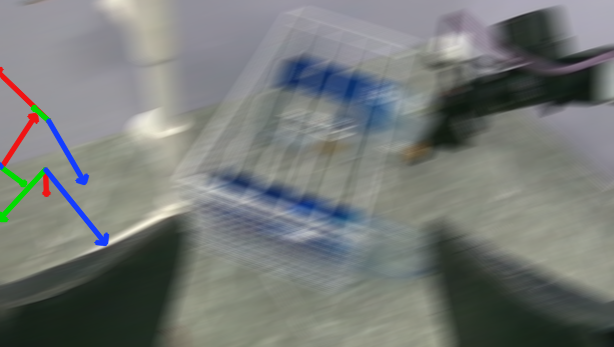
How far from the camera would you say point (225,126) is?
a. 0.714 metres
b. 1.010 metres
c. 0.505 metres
c
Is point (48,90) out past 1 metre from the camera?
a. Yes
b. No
b
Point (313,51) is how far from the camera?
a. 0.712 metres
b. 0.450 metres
a
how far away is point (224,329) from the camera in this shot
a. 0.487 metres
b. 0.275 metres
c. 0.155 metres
a
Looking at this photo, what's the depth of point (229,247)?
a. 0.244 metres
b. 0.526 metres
b
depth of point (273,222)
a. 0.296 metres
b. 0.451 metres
b
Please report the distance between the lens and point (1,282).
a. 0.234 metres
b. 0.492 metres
b
